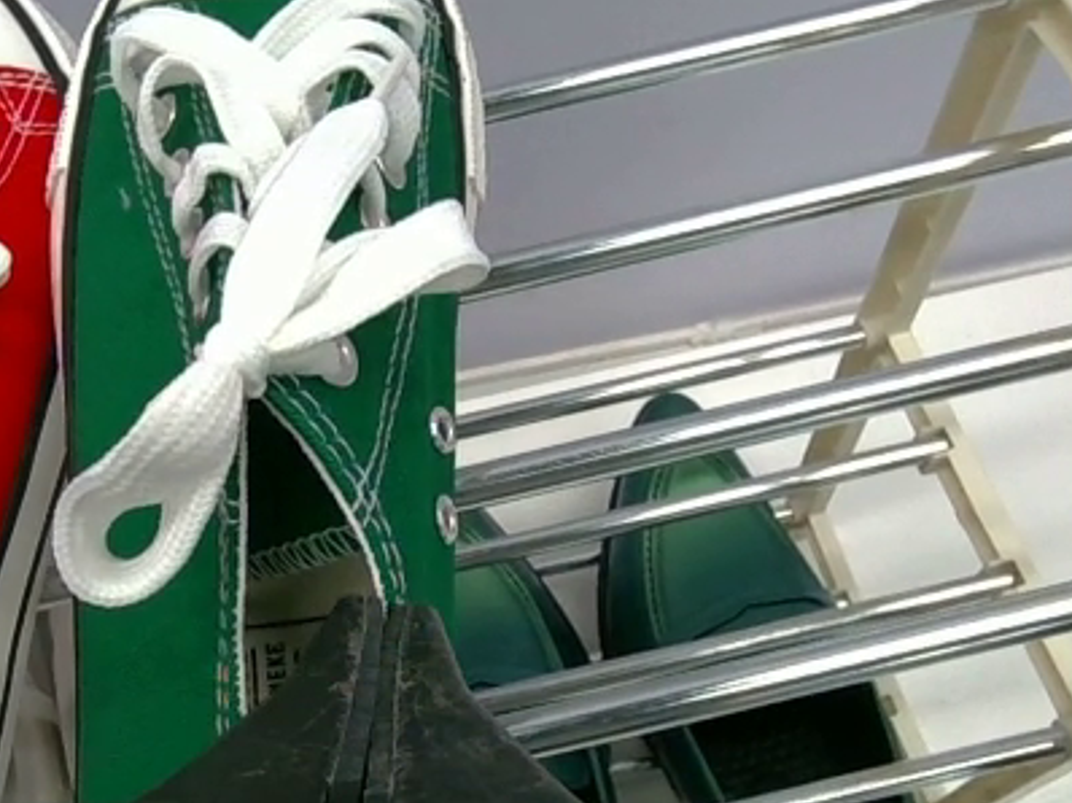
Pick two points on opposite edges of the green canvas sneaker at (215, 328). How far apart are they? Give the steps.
Physical span ≈ 6.7 cm
Edge pixels: (60, 328), (453, 328)
Span in pixels = 453 − 60 = 393 px
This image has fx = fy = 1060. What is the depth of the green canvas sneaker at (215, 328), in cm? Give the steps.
Distance from the camera = focal length × physical span / span in pixels = 1060 × 6.7 / 393 = 18.1 cm
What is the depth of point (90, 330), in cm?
17.9
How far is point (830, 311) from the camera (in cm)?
67.0
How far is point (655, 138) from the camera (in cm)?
52.9
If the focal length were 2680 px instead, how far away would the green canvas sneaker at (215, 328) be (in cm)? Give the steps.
Distance from the camera = focal length × physical span / span in pixels = 2680 × 6.7 / 393 = 45.7 cm
